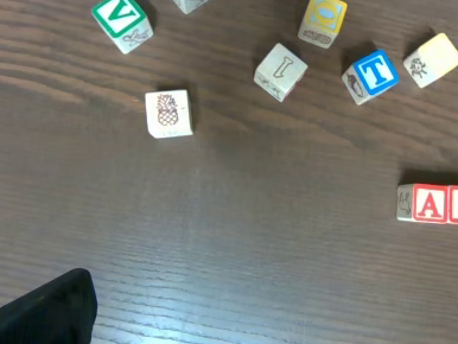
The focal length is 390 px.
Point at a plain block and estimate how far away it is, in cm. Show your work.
Location: (280, 71)
Opposite edges: (266, 89), (294, 54)
Size in the image = √((294 - 266)² + (89 - 54)²) = 45 px
Physical size ≈ 3.5 cm
Depth = focal length · physical size / size in the image = 390 · 3.5 / 45 = 30.3 cm
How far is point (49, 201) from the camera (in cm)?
29.3
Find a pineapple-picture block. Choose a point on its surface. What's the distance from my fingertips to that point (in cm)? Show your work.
Where the fingertips would meet: pixel (273, 292), depth ≈ 9.5 cm
Pineapple-picture block: pixel (167, 103), depth ≈ 28.3 cm
Forward = object depth - fingertip depth = 28.3 - 9.5 = 18.8 cm
Right of the fingertips ≈ -7.9 cm
Down from the fingertips ≈ -7.2 cm
Straight-line distance = √(forward² + right² + down²) = √(18.8² + (-7.9)² + (-7.2)²) = 21.6 cm
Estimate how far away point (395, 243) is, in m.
0.325
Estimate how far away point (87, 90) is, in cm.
30.7
